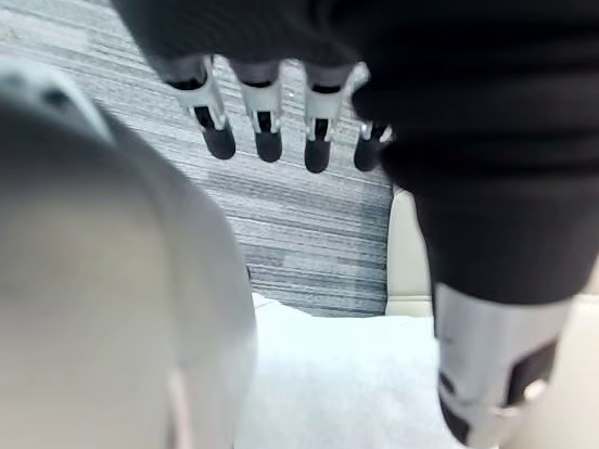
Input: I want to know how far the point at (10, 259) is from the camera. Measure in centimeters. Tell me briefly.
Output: The distance from the camera to the point at (10, 259) is 6.8 cm.
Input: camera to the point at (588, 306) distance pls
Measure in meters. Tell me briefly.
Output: The camera sees the point at (588, 306) at a depth of 0.268 m.
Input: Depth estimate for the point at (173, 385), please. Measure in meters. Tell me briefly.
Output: The depth of the point at (173, 385) is 0.065 m.
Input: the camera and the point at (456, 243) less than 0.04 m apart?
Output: No
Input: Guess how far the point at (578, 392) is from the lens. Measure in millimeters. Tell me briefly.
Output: Looking through the camera, the point at (578, 392) is about 254 mm away.
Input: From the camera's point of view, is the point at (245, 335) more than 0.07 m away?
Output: Yes
